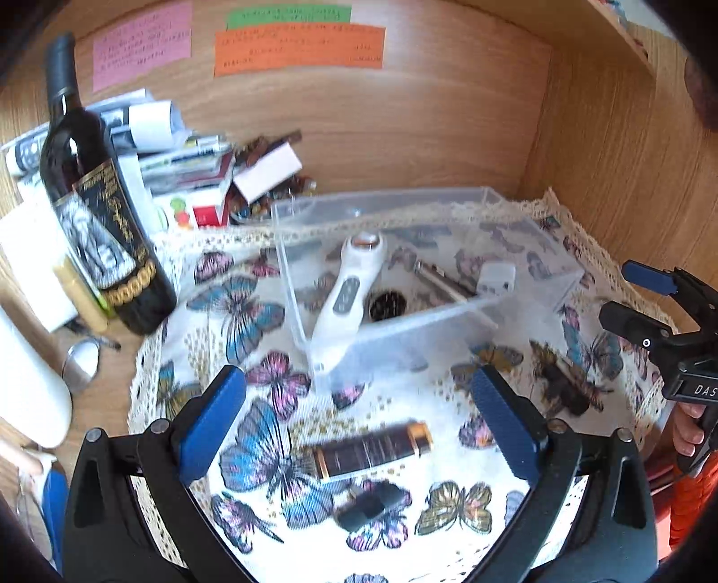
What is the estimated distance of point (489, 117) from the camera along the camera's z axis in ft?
1.134

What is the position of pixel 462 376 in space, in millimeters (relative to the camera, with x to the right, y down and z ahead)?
(81, 67, 199)

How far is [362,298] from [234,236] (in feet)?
0.488

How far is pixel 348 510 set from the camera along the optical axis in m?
0.126

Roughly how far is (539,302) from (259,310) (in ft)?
0.804

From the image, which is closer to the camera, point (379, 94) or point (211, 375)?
point (211, 375)

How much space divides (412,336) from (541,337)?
16.9 centimetres

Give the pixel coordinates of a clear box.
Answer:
(404,318)

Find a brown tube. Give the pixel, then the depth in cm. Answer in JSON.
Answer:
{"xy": [372, 448], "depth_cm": 15.2}

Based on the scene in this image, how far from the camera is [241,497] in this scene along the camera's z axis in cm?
12.4

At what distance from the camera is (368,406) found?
18.0 cm

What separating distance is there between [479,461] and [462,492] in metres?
0.026

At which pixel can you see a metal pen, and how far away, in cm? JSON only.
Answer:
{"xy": [442, 280], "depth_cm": 26.2}

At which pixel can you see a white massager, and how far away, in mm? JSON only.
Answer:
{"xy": [345, 292], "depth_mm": 228}

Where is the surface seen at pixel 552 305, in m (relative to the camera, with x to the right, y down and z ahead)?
(0.192, 0.015, 0.225)

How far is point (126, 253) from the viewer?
159 mm

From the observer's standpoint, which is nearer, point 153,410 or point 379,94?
point 153,410

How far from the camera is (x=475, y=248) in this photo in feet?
1.063

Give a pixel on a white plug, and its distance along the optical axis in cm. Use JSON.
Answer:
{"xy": [496, 278], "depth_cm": 23.6}

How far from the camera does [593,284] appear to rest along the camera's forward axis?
29.7cm

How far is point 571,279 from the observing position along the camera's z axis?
0.640ft

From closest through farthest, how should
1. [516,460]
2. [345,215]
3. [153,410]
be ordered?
[516,460] < [153,410] < [345,215]
